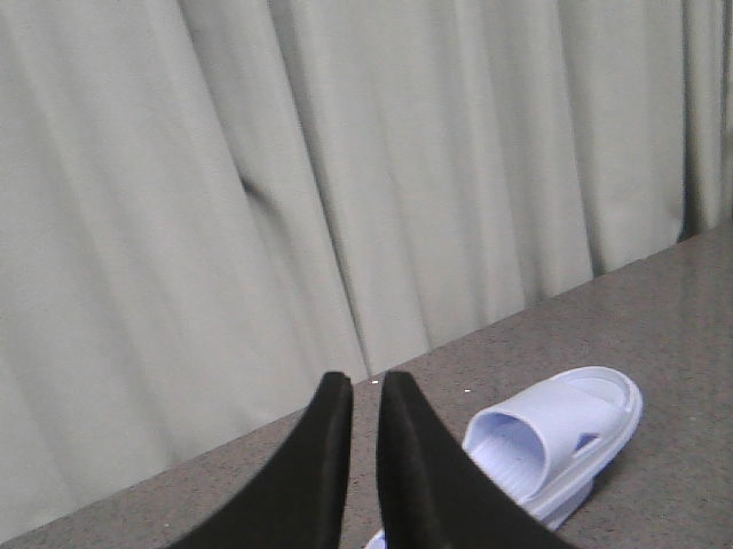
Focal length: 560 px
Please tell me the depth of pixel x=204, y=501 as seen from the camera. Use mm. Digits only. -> 586
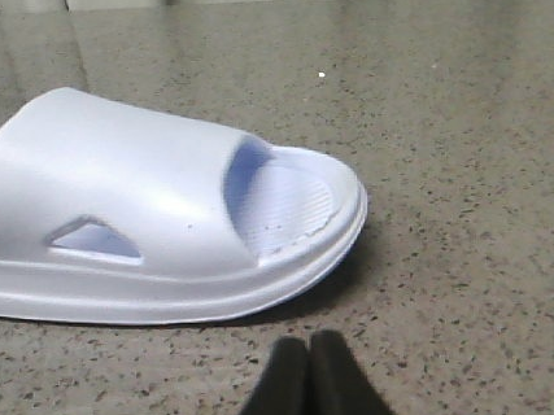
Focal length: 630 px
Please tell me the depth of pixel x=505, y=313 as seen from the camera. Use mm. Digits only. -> 206
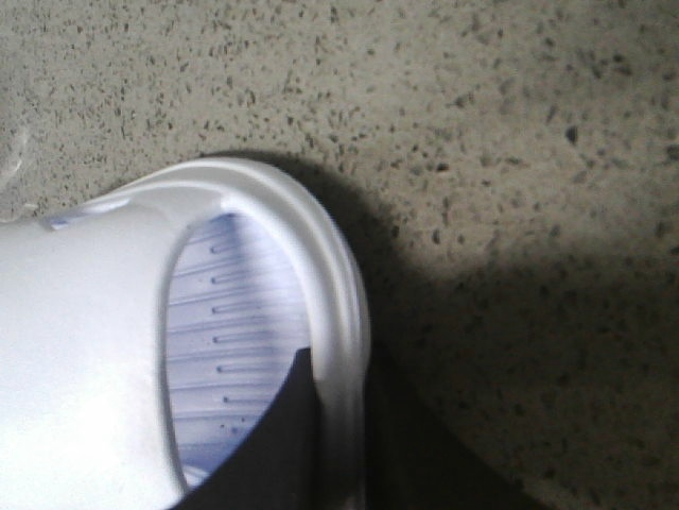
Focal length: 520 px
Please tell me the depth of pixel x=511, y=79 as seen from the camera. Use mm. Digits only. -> 103
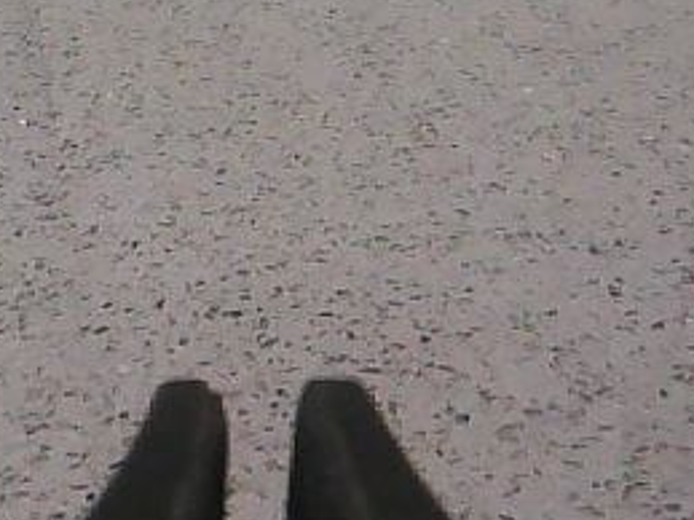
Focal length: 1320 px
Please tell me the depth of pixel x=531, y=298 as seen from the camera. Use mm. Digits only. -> 260
